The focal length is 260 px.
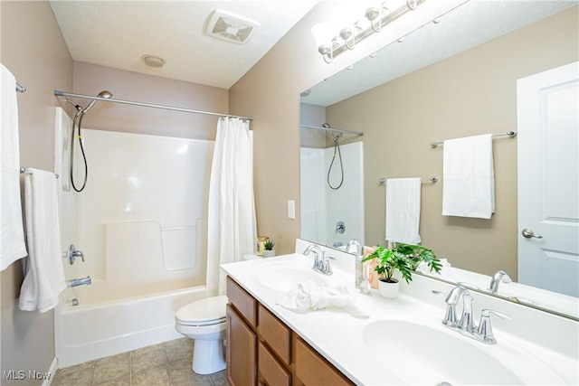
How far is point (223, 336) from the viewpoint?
182cm

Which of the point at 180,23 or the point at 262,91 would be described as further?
the point at 262,91

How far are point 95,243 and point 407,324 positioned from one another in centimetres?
282

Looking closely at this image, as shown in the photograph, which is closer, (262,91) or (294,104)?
(294,104)

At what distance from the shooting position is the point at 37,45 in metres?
1.52

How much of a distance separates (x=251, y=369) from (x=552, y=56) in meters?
1.65

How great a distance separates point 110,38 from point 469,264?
9.29 ft

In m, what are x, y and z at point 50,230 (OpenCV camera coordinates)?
(-1.32, 0.20, 1.45)

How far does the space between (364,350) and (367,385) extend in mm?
140

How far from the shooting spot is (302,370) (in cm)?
87

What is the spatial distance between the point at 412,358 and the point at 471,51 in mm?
1096

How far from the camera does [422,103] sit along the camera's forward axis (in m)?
1.14

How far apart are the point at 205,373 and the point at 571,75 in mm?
2362

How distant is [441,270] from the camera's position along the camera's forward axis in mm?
1048

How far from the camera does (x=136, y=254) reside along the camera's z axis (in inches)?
106

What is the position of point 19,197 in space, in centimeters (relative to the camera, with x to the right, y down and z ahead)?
(-110, 2, 108)

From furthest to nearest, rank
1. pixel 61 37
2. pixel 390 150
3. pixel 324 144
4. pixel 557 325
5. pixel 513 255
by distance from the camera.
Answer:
pixel 61 37 → pixel 324 144 → pixel 390 150 → pixel 513 255 → pixel 557 325

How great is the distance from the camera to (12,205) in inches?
40.4

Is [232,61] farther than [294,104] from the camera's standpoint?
Yes

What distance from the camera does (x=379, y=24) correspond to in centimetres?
126

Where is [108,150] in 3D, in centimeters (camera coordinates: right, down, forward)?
(-180, -42, 262)

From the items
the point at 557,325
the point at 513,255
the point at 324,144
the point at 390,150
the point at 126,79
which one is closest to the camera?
the point at 557,325

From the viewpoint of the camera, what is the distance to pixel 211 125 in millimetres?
3148
